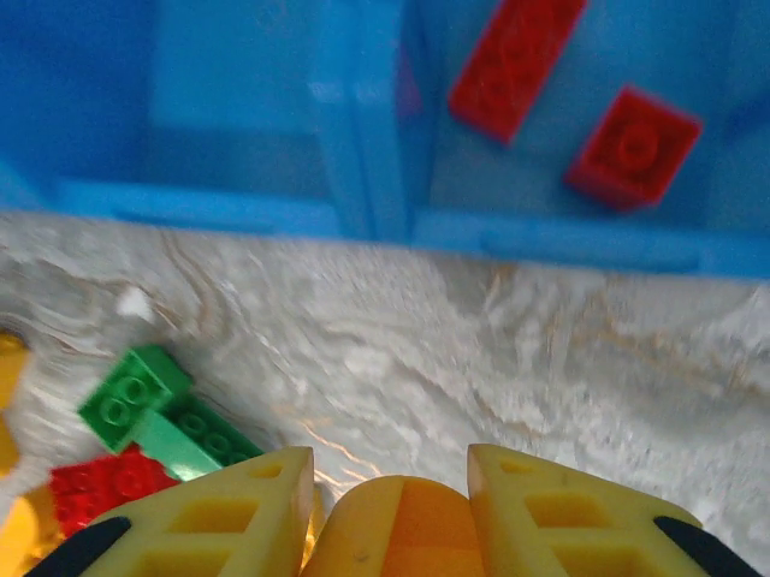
Query: Turn the image a quarter turn counterclockwise. Which of the red lego at x=627, y=167 or the yellow lego at x=30, y=534 would then be further right?
Result: the yellow lego
Query: Would a line sliding down from the top of the photo reach the red lego at x=627, y=167 before the yellow lego at x=30, y=534?
Result: yes
Query: If the yellow lego at x=30, y=534 were pushed sideways until it fit snugly against the red lego at x=627, y=167, which way would it travel in the photo, right or left?
Result: right
Query: In the camera's view, should the gripper head right or left to get from the yellow lego at x=30, y=534 to the red lego at x=627, y=167?
Result: right
